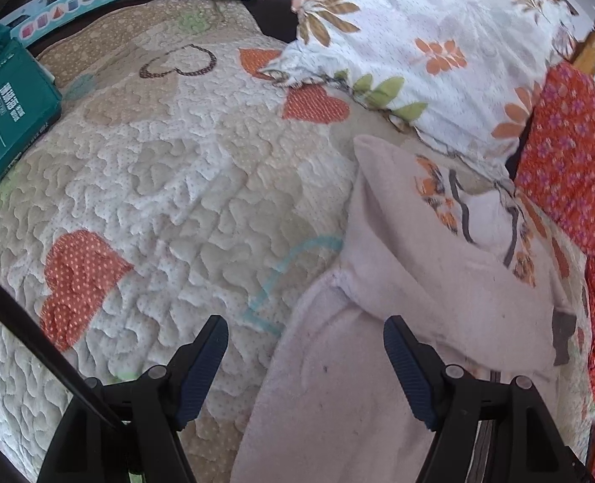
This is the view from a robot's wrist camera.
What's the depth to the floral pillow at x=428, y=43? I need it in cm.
24.6 centimetres.
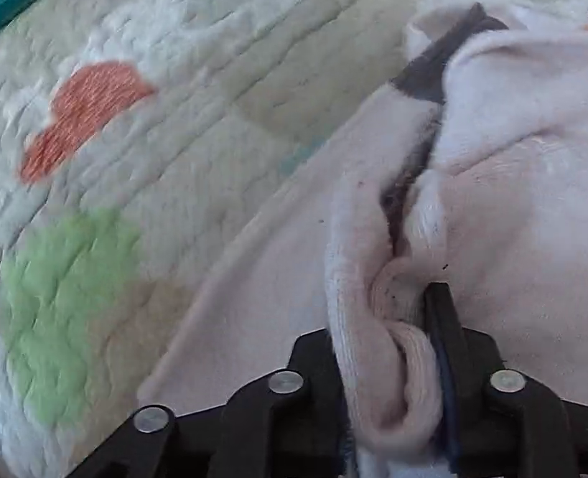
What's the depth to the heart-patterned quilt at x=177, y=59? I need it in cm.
24.2 centimetres.
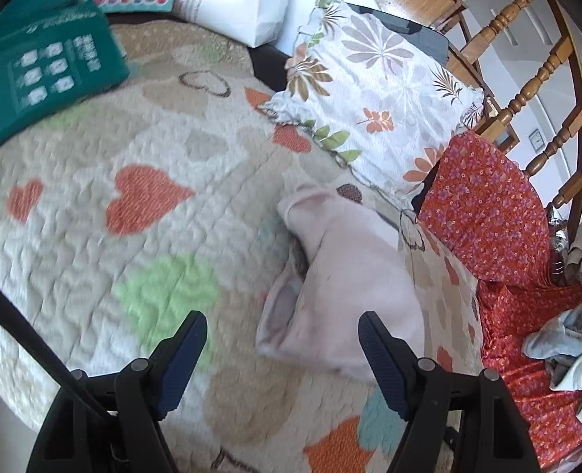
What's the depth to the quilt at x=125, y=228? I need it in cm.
17.9 centimetres.
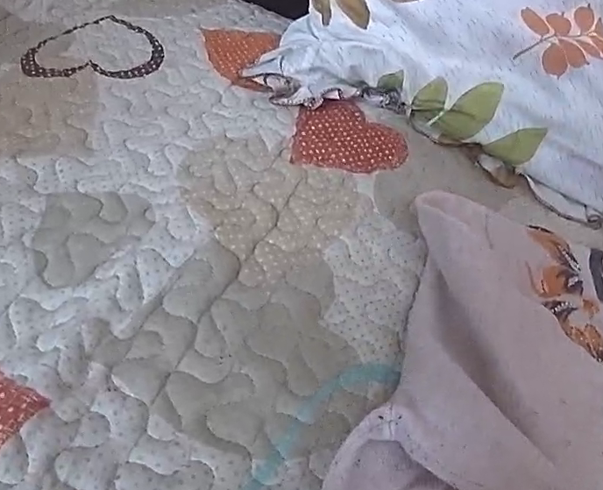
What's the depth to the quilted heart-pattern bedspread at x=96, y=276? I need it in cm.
24.2 centimetres.
